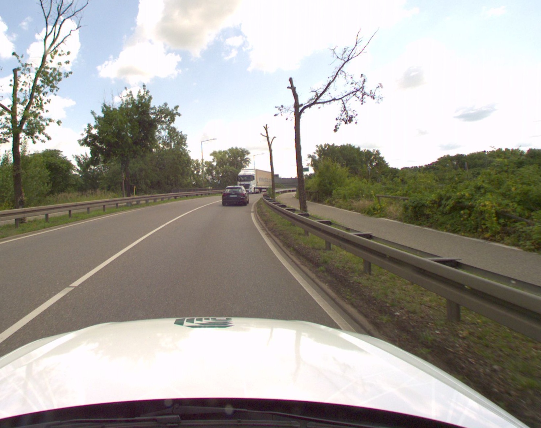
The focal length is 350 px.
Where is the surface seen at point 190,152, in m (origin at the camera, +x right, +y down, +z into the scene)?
(-11.25, -8.42, 47.00)

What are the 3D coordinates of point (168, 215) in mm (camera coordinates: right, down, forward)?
(-5247, 115, 17310)

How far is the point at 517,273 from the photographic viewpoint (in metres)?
6.24

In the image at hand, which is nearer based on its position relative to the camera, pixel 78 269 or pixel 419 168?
pixel 78 269

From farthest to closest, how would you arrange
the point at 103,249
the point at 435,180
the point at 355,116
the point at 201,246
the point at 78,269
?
the point at 435,180
the point at 355,116
the point at 201,246
the point at 103,249
the point at 78,269

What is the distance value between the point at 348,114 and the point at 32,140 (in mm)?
11282

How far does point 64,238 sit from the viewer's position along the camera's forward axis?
936 cm

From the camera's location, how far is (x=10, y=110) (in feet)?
37.7

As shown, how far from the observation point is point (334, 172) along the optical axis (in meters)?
22.9

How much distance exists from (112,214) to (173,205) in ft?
28.1

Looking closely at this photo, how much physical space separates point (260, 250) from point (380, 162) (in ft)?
86.5

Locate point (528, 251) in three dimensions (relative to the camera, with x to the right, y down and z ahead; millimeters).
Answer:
(4642, 629, 7776)

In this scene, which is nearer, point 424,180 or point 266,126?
point 424,180

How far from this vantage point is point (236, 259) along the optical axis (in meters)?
7.47

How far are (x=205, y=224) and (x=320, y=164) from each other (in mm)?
12086

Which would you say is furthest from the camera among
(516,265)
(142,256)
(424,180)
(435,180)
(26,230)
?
(435,180)

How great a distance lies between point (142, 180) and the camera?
3501 cm

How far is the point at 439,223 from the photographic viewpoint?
10893 mm

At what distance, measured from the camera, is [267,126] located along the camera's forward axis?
24530mm

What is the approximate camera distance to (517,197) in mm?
9174

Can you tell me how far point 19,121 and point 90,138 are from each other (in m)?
10.8

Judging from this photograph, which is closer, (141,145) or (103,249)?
(103,249)

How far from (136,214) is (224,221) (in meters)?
6.00
